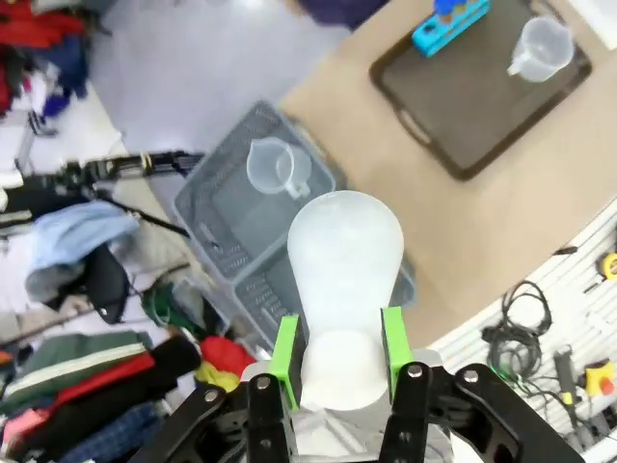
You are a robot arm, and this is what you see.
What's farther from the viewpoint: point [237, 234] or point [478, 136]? point [237, 234]
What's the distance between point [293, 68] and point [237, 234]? 1.18 metres
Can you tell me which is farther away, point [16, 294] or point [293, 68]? point [16, 294]
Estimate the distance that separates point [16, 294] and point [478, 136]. 3.17 metres
